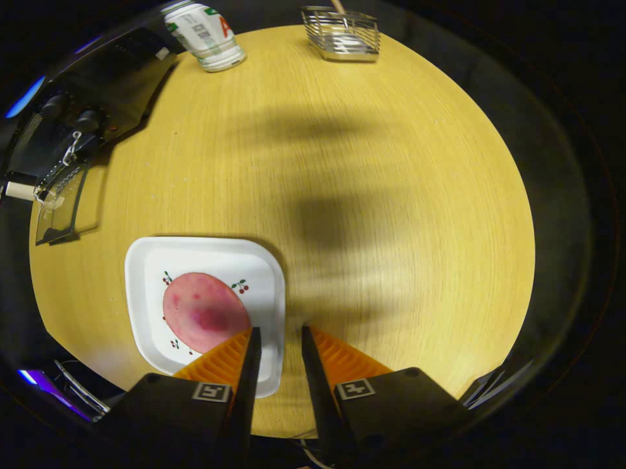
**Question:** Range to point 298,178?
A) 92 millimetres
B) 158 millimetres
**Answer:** B) 158 millimetres

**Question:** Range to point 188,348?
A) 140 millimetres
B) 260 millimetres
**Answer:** A) 140 millimetres

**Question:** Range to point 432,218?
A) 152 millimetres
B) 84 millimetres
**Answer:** A) 152 millimetres

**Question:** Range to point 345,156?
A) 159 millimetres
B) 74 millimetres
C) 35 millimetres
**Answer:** A) 159 millimetres

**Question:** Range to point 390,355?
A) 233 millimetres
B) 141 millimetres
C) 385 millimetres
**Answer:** B) 141 millimetres

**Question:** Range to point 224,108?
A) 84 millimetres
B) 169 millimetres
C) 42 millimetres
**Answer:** B) 169 millimetres

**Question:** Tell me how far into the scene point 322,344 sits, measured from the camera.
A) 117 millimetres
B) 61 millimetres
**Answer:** A) 117 millimetres

